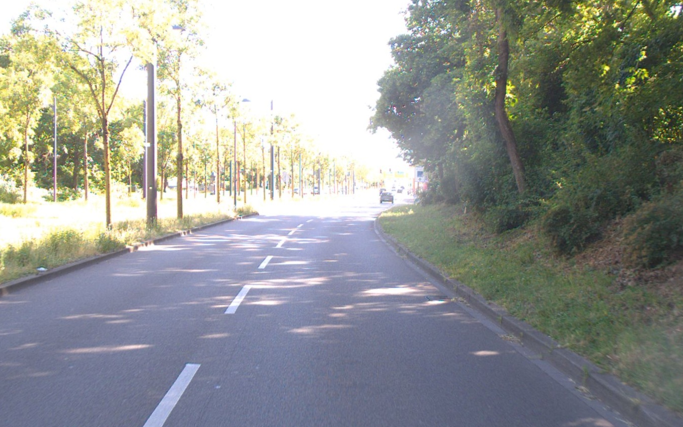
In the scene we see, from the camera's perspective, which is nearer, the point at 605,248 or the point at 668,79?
the point at 605,248

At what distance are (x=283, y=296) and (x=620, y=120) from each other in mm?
9354

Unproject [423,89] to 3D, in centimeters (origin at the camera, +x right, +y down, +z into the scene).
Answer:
(376, -542, 3722)

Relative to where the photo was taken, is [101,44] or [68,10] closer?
[101,44]

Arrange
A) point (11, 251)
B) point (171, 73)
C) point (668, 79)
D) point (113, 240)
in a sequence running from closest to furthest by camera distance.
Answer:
point (11, 251) < point (113, 240) < point (668, 79) < point (171, 73)

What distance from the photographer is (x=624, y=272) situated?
10.7 meters

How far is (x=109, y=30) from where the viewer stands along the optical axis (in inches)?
876

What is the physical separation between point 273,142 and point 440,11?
4150cm

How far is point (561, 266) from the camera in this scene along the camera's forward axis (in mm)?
12922

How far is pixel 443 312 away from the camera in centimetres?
1073

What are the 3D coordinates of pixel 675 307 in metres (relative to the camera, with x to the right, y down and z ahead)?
(3.33, 0.89, 8.20)

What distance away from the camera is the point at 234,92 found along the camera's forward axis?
136 ft

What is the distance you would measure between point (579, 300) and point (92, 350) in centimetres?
545

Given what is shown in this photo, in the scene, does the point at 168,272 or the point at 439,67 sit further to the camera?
the point at 439,67

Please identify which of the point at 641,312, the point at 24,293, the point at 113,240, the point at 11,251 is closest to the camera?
the point at 641,312

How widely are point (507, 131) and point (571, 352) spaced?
1194 centimetres

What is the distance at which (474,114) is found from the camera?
18968 mm

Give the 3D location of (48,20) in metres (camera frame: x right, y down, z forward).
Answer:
(-7.19, -4.50, 19.65)

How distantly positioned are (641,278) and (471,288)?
2756 mm

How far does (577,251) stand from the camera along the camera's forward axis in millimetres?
13206

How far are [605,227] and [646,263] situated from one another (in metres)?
3.51

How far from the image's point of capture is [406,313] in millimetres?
10515

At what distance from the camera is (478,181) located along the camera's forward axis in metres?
20.6
